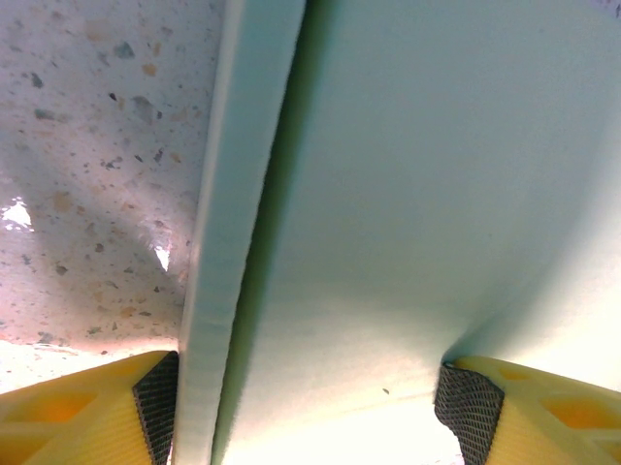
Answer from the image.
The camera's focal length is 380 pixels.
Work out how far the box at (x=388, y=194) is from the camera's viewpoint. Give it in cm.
It's about 9cm away.
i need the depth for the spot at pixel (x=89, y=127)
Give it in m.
Roughly 0.07m from the viewpoint.
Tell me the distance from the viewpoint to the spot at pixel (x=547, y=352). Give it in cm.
Its depth is about 14cm.
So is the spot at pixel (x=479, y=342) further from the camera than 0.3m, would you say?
No
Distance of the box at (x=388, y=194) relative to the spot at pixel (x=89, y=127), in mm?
The distance is about 63mm.
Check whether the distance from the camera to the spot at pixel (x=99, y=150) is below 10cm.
Yes
